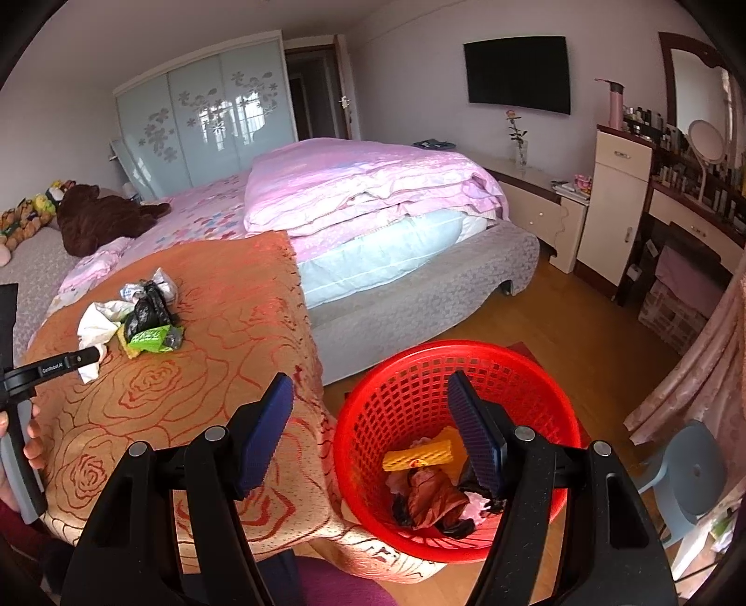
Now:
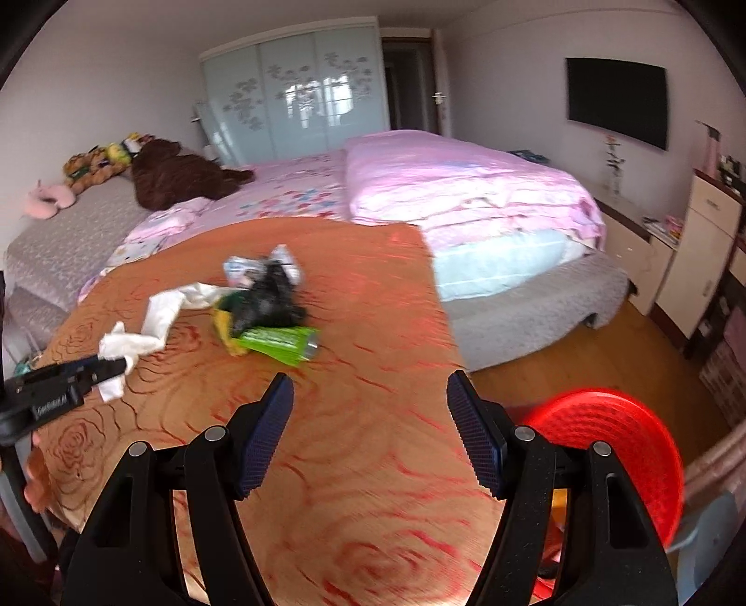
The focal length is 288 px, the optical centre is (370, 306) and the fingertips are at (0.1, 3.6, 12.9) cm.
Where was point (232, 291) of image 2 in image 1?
[126, 310]
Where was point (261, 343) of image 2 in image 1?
[141, 342]
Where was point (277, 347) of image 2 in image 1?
[149, 342]
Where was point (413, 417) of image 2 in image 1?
[241, 380]
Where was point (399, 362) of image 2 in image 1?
[237, 341]
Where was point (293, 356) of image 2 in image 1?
[160, 347]
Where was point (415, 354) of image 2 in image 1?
[250, 334]
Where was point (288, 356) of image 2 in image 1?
[158, 348]
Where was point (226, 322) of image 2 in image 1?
[123, 332]
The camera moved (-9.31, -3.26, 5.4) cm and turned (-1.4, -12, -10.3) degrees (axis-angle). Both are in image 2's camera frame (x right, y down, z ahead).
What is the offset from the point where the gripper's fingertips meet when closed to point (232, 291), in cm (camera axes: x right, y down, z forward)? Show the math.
Match in image 1: (126, 310)
Lens distortion: too large to triangulate
Estimated depth: about 23.4 cm
Right of the camera: about -12.2 cm
Down from the camera: about -1.3 cm
Offset = (right, down, depth) - fingertips = (-12.2, -1.3, 23.4) - (0.1, 3.6, 12.9) = (-12.3, -4.9, 10.5) cm
Would the fingertips close on that exact spot? no
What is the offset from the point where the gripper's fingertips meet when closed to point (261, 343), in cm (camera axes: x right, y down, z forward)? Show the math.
Match in image 1: (141, 342)
Lens distortion: too large to triangulate
Estimated depth: about 19.2 cm
Right of the camera: about -7.7 cm
Down from the camera: about 2.6 cm
Offset = (right, down, depth) - fingertips = (-7.7, 2.6, 19.2) - (0.1, 3.6, 12.9) = (-7.8, -1.0, 6.3) cm
Would the fingertips close on that exact spot? no
